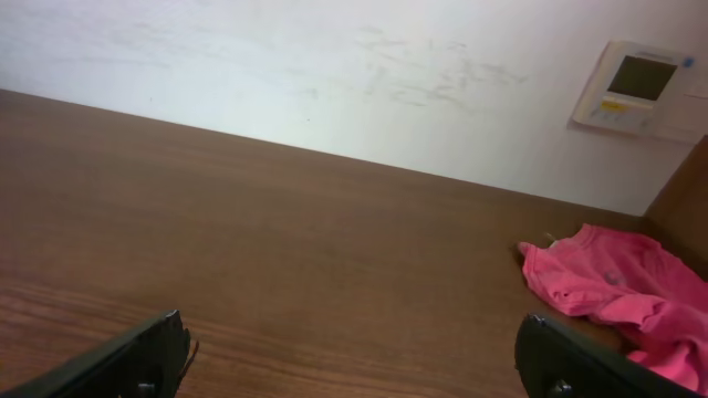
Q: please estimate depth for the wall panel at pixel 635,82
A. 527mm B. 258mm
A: A
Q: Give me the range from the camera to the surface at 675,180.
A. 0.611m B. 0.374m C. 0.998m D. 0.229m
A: A
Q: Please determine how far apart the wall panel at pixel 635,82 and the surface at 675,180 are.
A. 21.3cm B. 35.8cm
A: A
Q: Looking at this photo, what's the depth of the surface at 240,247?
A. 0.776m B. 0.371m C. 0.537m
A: B
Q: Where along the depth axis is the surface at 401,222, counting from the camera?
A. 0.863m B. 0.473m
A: B
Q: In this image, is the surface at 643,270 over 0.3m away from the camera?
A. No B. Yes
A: B
